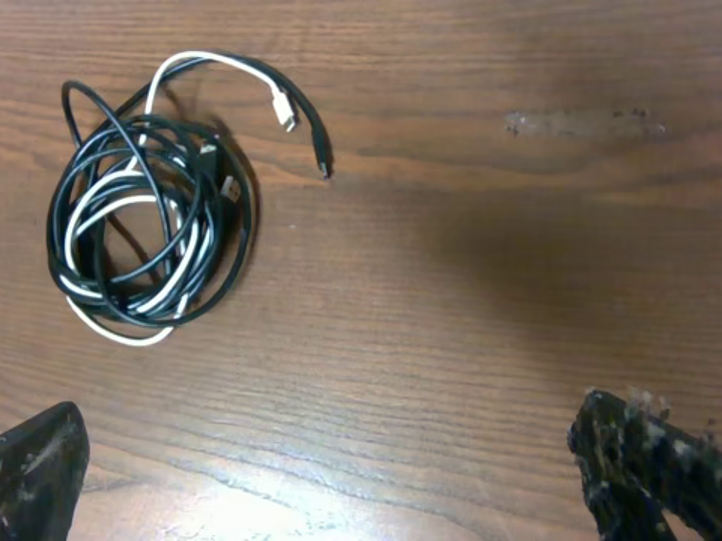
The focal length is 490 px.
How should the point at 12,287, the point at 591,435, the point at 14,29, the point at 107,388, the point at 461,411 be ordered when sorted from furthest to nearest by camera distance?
the point at 14,29, the point at 12,287, the point at 107,388, the point at 461,411, the point at 591,435

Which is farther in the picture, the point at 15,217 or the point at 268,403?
the point at 15,217

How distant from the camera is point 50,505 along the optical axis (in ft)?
0.268

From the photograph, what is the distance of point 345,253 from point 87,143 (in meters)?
0.166

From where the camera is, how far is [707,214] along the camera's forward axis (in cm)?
26.1

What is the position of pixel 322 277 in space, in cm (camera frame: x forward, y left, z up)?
(27.5, 2.2, -0.4)

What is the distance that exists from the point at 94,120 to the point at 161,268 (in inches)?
4.76

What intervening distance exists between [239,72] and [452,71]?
0.134 meters

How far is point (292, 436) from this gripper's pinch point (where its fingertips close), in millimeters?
175

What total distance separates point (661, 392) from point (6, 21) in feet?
1.613

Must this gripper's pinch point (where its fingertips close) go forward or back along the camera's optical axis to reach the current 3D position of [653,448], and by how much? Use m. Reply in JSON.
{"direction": "back", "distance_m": 0.020}

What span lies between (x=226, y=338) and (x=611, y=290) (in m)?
0.206

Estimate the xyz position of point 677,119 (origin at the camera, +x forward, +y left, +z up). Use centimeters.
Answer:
(27.4, -16.9, 8.1)

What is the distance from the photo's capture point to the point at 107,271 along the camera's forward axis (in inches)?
11.44

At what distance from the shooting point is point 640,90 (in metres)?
0.280

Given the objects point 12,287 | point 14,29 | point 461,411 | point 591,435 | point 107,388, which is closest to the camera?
point 591,435

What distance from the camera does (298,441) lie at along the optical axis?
0.257 meters

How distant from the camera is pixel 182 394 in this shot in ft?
0.883

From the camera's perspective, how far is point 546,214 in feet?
0.886

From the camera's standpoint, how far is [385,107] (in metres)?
0.295

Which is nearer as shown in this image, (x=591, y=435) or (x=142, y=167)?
(x=591, y=435)

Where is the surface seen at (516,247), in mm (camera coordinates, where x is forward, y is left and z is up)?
(268, -82, 12)

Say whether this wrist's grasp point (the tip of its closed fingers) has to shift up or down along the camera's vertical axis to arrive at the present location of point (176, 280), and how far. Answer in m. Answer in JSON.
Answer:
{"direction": "up", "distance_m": 0.029}

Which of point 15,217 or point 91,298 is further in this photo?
point 15,217

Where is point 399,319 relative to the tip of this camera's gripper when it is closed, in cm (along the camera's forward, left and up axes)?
(17.1, -2.9, 0.8)

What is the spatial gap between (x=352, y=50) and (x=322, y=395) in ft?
0.693

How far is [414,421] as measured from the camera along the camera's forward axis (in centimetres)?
25.4
